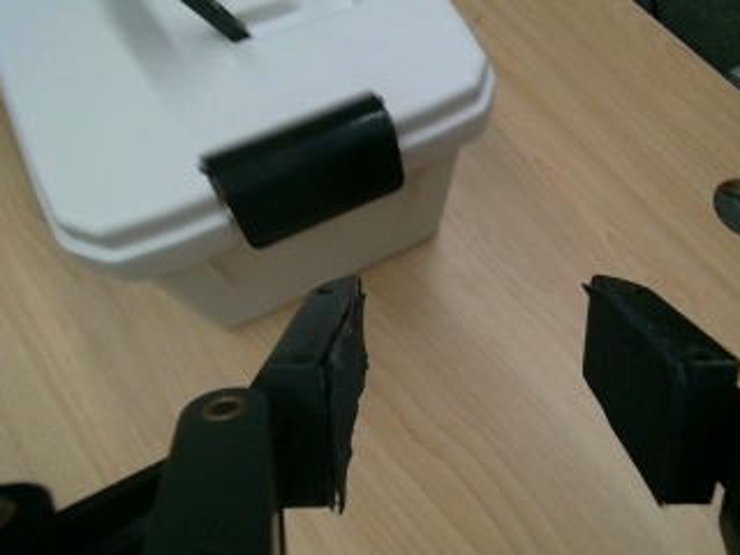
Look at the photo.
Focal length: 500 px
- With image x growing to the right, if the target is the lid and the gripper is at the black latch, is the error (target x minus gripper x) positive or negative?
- negative
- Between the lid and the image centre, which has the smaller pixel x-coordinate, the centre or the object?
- the object
